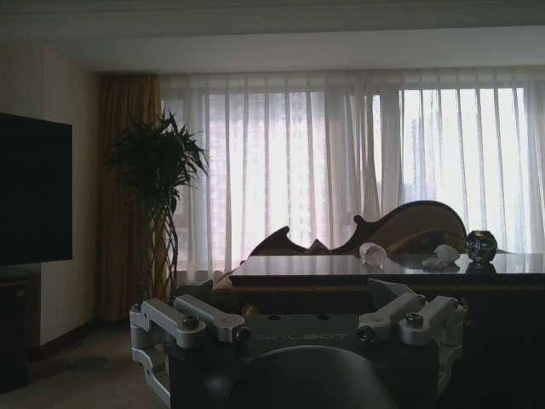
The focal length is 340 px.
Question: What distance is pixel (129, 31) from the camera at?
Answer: 2.309 m.

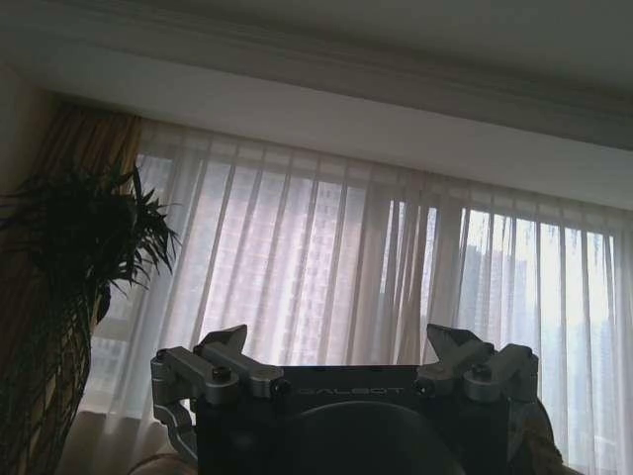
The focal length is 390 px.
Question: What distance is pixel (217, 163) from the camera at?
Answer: 2.629 m.

